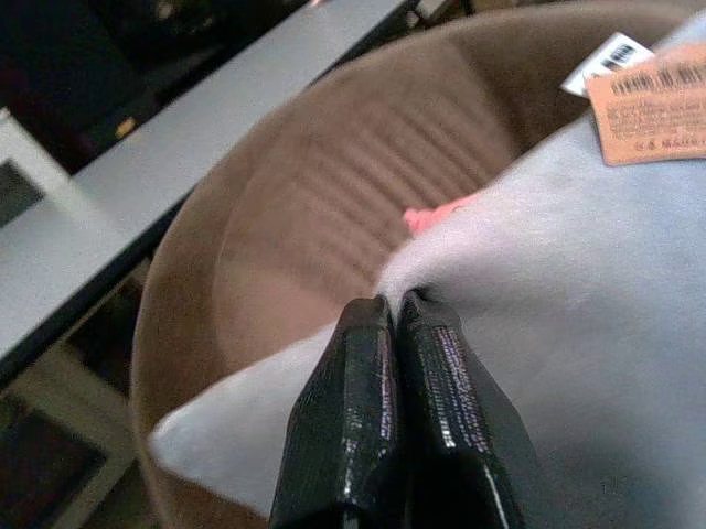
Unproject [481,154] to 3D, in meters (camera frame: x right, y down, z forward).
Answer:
(0.158, -0.140, 0.572)

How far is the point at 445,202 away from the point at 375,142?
0.112 meters

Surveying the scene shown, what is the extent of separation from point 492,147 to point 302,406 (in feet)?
1.858

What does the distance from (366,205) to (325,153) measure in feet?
0.262

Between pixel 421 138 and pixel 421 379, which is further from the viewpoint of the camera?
pixel 421 138

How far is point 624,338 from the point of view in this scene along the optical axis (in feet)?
0.340

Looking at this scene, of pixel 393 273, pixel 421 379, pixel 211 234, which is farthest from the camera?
pixel 211 234

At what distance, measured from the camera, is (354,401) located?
0.063 m

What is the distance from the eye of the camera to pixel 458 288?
3.90 inches

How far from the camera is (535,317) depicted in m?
0.104

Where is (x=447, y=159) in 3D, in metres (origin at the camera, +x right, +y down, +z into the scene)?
(0.113, -0.132, 0.563)

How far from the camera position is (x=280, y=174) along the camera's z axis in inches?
20.57

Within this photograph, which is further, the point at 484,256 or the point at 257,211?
the point at 257,211

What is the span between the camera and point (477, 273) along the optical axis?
10.2cm

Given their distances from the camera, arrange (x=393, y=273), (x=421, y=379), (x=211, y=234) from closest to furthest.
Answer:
(x=421, y=379) < (x=393, y=273) < (x=211, y=234)

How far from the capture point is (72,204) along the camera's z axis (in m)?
0.773

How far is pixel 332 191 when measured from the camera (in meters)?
0.525

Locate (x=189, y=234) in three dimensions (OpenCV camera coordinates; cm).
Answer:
(-17.9, -3.3, 48.1)

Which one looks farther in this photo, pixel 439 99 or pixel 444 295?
pixel 439 99

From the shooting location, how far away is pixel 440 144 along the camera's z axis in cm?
56.4

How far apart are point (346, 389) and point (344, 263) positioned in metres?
0.428

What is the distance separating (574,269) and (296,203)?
0.431 meters

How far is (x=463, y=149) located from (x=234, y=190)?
0.286 meters
